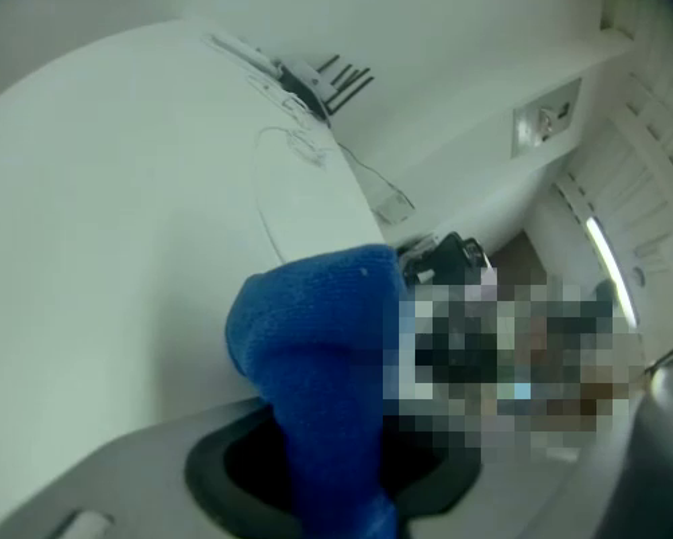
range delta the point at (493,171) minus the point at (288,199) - 910 mm
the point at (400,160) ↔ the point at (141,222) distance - 1138 mm
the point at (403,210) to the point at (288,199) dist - 1220 mm
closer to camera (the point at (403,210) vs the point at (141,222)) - the point at (141,222)
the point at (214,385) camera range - 92 mm
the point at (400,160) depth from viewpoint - 988 mm
